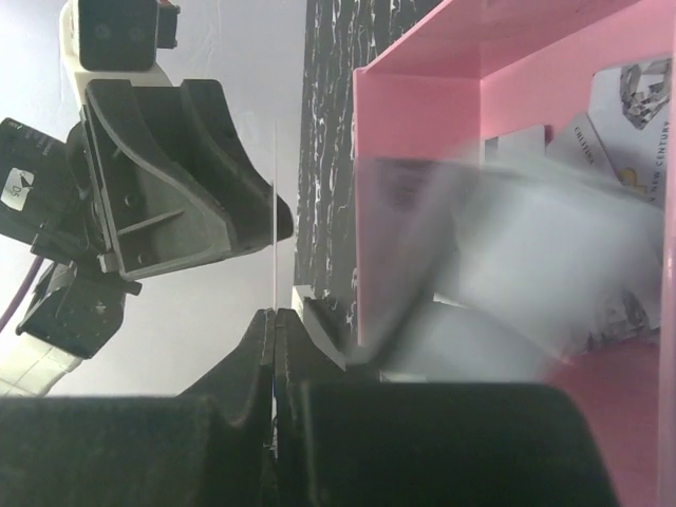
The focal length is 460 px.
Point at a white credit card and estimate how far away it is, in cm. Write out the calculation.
Location: (632, 87)
Edge pixels: (626, 186), (631, 63)
Apparent size = √((631 - 626)² + (186 - 63)²) = 123 px
True size ≈ 4.3 cm
Depth = focal length × true size / apparent size = 460 × 4.3 / 123 = 16.1 cm
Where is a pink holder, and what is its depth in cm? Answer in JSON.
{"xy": [485, 73], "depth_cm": 23.9}
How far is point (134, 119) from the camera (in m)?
0.22
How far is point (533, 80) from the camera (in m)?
0.21
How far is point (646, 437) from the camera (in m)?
0.14
